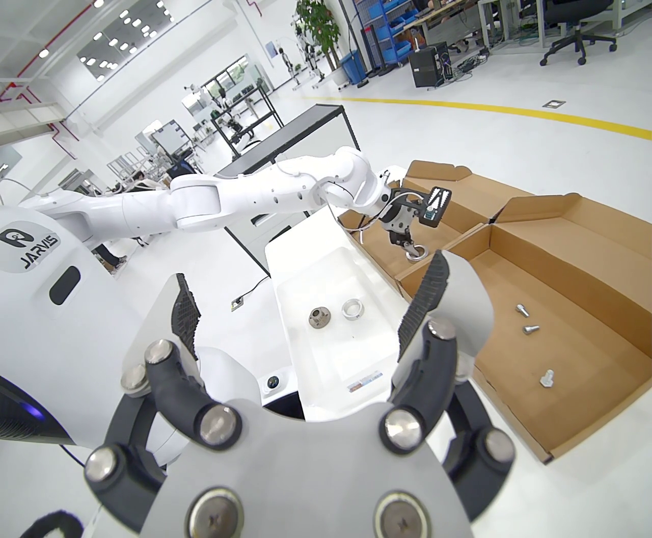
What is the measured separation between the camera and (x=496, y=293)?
0.434 meters

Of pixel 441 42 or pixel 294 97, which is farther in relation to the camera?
pixel 294 97

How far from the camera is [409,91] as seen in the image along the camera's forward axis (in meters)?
3.504

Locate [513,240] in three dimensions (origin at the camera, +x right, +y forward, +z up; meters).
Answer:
(0.370, 0.429, 0.040)

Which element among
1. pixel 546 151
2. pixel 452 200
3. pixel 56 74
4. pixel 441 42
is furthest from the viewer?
pixel 56 74

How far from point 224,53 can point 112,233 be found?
5.575 meters

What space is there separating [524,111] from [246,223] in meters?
2.521

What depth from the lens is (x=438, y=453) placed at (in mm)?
327

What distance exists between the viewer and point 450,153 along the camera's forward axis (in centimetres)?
206.1

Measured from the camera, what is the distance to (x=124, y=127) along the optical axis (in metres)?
4.702

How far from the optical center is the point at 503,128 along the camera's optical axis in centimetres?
190.1

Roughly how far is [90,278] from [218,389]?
290 millimetres

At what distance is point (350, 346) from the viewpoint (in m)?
0.510

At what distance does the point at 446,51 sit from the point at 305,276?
4005mm

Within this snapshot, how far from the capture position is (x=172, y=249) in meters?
3.961

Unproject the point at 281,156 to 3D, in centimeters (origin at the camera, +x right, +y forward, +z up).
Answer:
(-12.6, 94.6, 41.1)

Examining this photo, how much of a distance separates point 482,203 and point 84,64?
6.808 m

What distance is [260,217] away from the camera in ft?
3.581

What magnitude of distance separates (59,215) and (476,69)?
4357 mm

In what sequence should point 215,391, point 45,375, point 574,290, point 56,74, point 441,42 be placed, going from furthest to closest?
point 56,74 → point 441,42 → point 215,391 → point 574,290 → point 45,375

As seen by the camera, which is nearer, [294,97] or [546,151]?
[546,151]

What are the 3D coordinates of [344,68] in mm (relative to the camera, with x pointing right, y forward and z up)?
(558, 4203, 3474)

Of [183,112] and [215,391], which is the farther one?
[183,112]
